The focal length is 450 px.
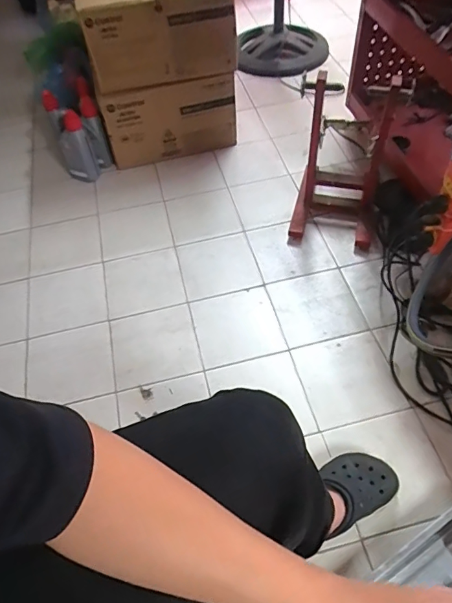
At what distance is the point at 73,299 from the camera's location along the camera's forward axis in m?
1.148

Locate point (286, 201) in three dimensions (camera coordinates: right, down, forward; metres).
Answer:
(0.200, -0.328, 1.480)

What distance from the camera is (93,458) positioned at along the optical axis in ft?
0.941

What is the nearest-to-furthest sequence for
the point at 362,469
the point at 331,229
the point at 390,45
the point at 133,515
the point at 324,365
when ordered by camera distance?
the point at 133,515
the point at 362,469
the point at 324,365
the point at 331,229
the point at 390,45

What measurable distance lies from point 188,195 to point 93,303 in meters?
0.502

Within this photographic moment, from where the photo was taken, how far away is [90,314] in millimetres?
1136

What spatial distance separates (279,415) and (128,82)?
3.839 feet

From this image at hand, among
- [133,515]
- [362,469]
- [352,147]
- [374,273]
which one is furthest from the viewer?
[352,147]

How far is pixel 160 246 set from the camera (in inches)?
50.06

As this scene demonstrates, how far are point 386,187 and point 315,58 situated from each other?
90.2 cm

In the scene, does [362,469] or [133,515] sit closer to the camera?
[133,515]

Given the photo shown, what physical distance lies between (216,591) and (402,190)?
1.245m

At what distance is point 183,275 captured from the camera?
1180 millimetres

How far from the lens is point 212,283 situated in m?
1.172

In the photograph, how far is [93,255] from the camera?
1.318 meters

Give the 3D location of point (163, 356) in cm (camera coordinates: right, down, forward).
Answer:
(-14.9, 13.2, 107.0)

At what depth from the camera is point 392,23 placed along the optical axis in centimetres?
137.7

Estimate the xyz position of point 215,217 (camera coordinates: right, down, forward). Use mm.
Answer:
(-32, -251, 1342)

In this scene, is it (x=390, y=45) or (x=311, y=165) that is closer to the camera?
(x=311, y=165)

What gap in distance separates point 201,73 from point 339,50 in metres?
1.220

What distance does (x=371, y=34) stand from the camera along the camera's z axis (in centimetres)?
137.7

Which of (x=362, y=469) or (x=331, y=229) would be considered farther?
(x=331, y=229)

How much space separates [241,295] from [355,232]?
0.375m
